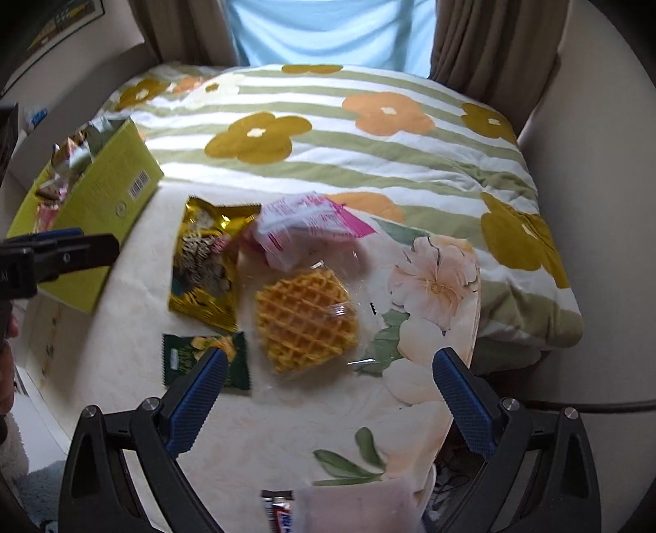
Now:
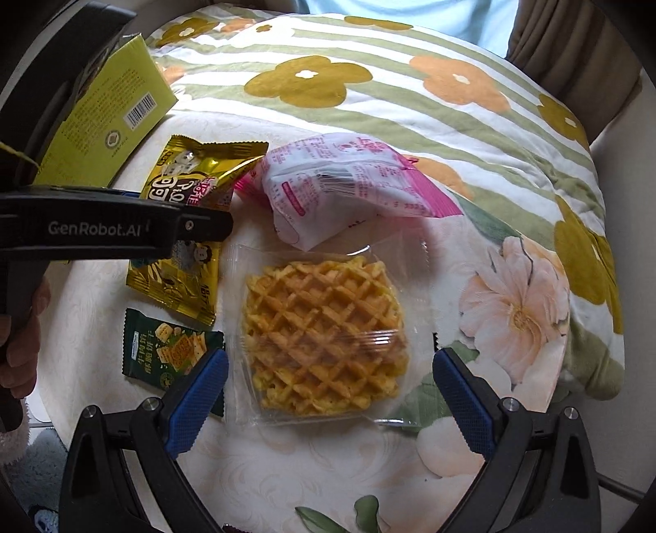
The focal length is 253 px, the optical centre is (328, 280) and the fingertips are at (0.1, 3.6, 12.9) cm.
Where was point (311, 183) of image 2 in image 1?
[284, 232]
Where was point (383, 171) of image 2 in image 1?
[324, 217]
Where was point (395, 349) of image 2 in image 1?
[348, 315]
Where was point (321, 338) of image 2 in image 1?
[304, 317]
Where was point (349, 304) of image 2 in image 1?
[316, 295]
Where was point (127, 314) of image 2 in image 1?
[164, 339]
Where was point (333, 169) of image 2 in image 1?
[295, 221]
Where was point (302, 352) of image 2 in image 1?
[295, 327]
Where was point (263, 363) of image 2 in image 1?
[273, 339]
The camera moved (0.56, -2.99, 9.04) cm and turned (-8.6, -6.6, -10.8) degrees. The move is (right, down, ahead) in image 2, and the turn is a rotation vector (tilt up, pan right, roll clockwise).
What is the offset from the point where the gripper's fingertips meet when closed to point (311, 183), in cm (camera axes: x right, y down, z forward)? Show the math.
Same point in image 1: (284, 232)
Lens distortion: small
With the camera's turn undone = (284, 232) rotated by (8.6, 6.6, 10.8) degrees = (326, 187)
Parallax in x = 326 - 311 = 15 px
Pixels from centre = 326 - 328 = -2 px
Depth = (focal length * move right - pixels from centre * move ahead) / parallax = (253 * 0.56 - (-2) * 9.04) / 15 = (141.68 - (-18.08)) / 15 = 159.76 / 15 = 10.7 cm
Right of the camera ~ -0.7 cm
Down from the camera ~ -4.4 cm
From the fingertips = (right, down, depth) - fingertips = (-0.7, -4.4, 10.7) - (0.1, 3.6, 12.9) = (-0.8, -8.0, -2.2) cm
Between the fingers? no
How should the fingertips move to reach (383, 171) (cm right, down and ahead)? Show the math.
Same point in image 1: (324, 217)
Lens distortion: too large to triangulate
Depth ~ 12.8 cm
Right of the camera ~ 3.0 cm
Down from the camera ~ -6.0 cm
From the fingertips = (right, down, depth) - fingertips = (3.0, -6.0, 12.8) - (0.1, 3.6, 12.9) = (2.9, -9.6, -0.1) cm
Between the fingers? no
